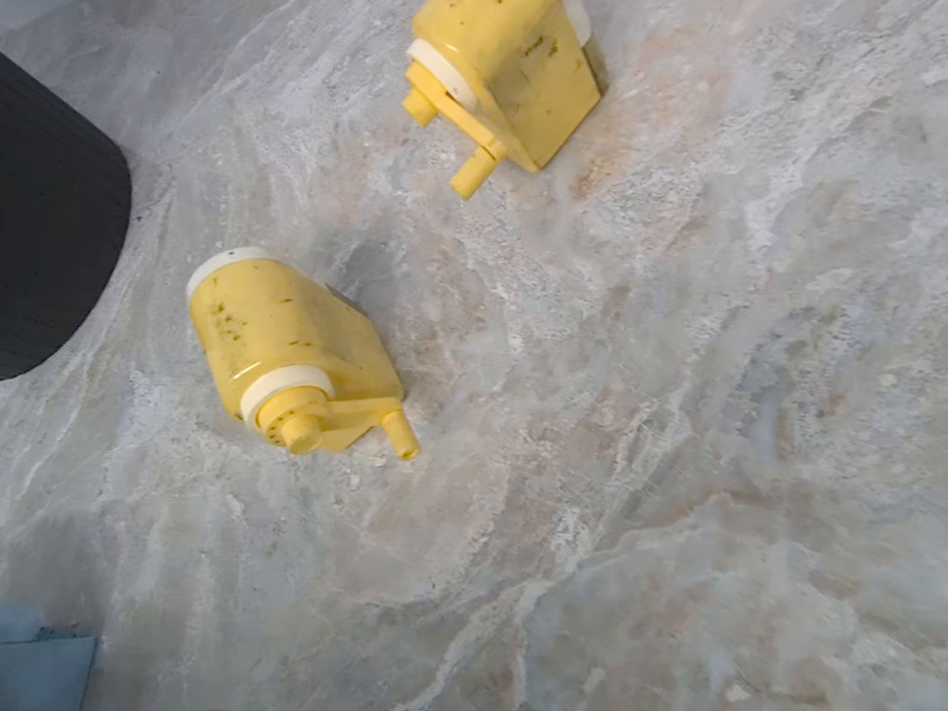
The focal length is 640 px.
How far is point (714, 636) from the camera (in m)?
0.242
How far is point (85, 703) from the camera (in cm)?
33.6
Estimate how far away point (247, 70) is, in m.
0.436
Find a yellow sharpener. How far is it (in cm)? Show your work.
Location: (500, 69)
Opposite edges: (426, 2), (577, 124)
Size in pixels = √((577 − 426)² + (124 − 2)²) = 194 px
Actual size ≈ 8.6 cm
Distance = focal length × actual size ÷ size in pixels = 640 × 8.6 ÷ 194 = 28.4 cm
